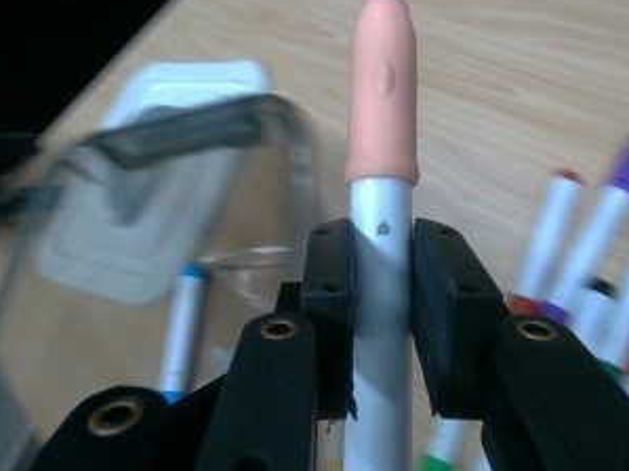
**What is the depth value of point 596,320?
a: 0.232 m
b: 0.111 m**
a

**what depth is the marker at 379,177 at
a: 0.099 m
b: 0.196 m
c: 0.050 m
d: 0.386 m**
a

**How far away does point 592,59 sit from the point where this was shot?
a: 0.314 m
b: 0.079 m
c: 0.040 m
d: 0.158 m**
a

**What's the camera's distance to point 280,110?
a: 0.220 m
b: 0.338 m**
a

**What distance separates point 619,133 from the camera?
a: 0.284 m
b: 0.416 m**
a

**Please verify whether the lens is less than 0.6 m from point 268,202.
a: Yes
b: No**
a

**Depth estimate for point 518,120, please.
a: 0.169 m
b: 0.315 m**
b

